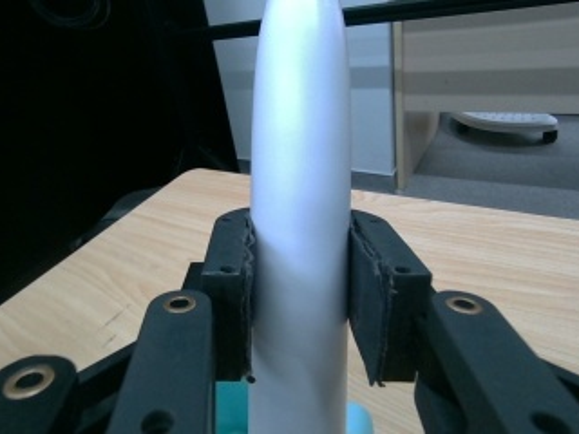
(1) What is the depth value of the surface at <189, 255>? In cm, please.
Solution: Roughly 43.3 cm.
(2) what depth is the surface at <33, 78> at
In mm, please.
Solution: The depth is 915 mm.
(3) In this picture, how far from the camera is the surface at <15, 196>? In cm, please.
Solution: Roughly 93.0 cm.
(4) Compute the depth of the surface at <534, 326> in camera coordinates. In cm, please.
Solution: The camera is 29.8 cm from the surface at <534, 326>.
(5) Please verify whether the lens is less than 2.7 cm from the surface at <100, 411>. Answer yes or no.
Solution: no
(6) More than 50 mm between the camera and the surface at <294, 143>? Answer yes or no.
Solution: yes
